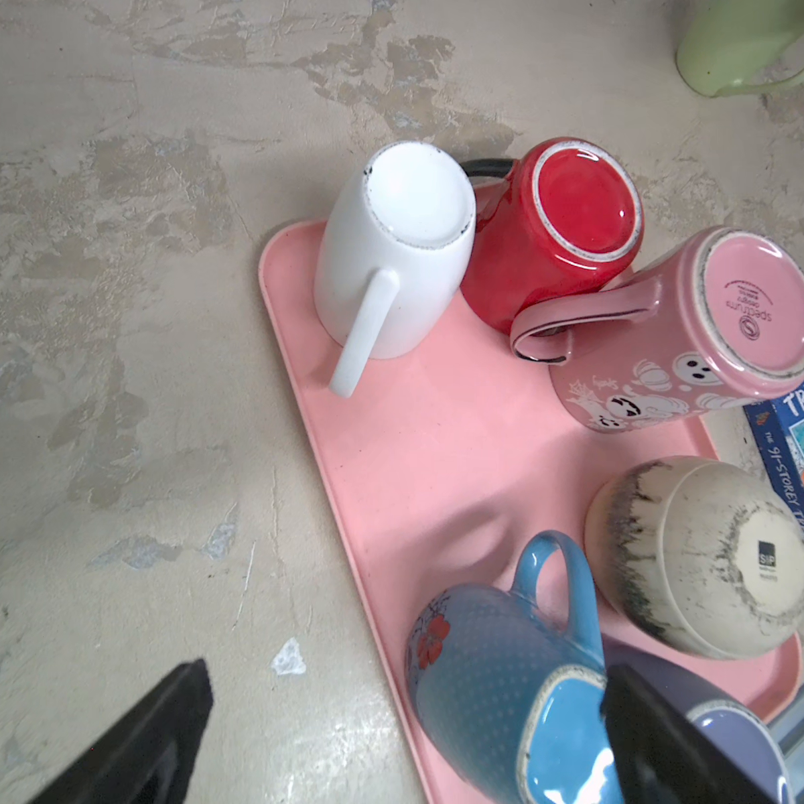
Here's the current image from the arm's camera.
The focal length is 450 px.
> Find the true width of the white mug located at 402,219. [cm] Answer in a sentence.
The width across the white mug located at 402,219 works out to 7.0 centimetres.
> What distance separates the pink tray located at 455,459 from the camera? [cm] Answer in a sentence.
From the viewpoint of this photo, the pink tray located at 455,459 is 28.6 centimetres away.
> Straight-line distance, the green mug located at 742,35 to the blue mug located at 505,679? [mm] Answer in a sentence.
Going straight from the green mug located at 742,35 to the blue mug located at 505,679 covers 499 millimetres.
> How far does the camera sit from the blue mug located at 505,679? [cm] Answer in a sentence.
The blue mug located at 505,679 appears at a camera distance of 17.8 centimetres.
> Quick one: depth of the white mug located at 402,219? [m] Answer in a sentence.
Along the camera's viewing axis, the white mug located at 402,219 is 0.196 metres out.
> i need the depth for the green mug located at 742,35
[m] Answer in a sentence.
The green mug located at 742,35 has a depth from the camera of 0.378 metres.
